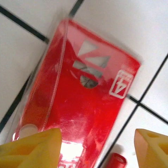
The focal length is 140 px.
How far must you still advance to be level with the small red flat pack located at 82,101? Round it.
2 centimeters
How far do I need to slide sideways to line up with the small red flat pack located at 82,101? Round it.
left 1 centimeter
